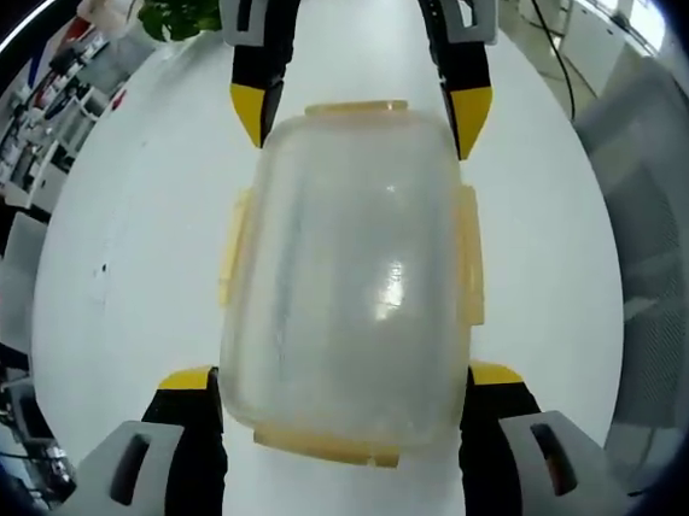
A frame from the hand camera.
> For my depth test, please say which of pixel (529, 314) and the smooth white table @ (128, 273) is the farther object.
The smooth white table @ (128, 273).
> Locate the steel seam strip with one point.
Not in view.
> What is the true 3D distance from pixel (506, 91) to pixel (333, 71) in inches?
~8 inches.
